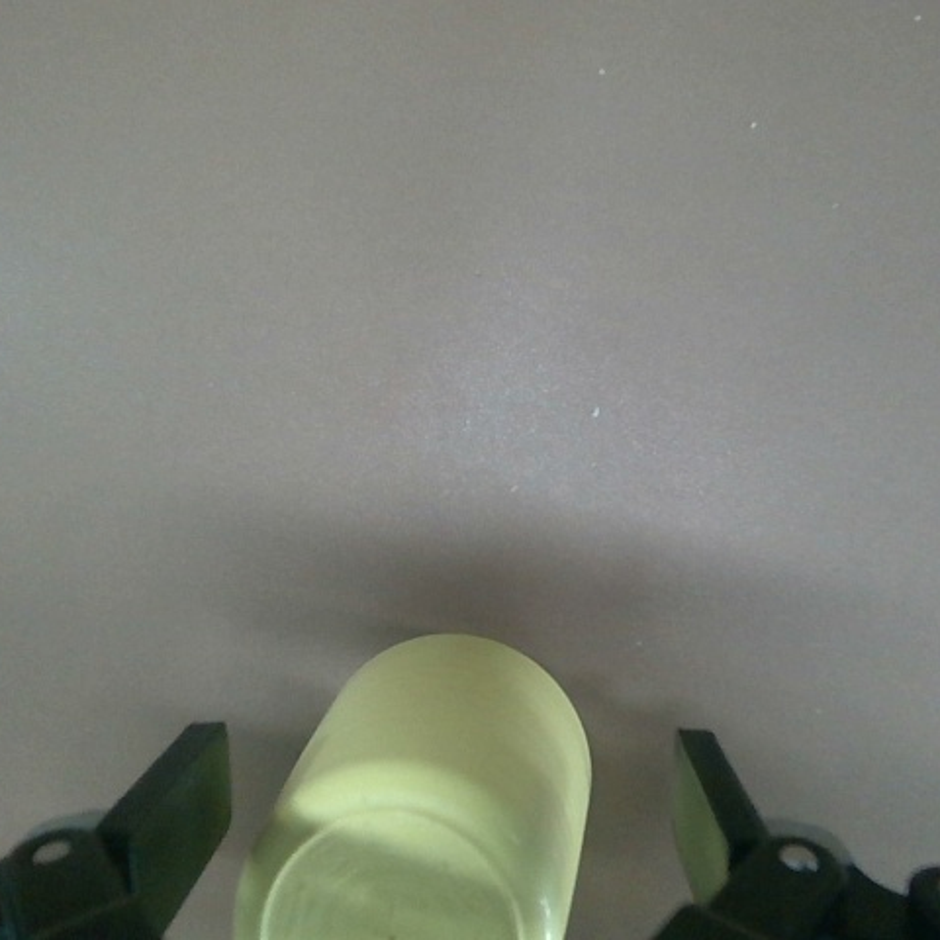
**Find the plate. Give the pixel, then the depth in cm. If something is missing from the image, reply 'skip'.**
skip

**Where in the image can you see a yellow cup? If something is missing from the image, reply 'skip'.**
(425,813)

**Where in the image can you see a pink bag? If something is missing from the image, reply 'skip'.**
skip

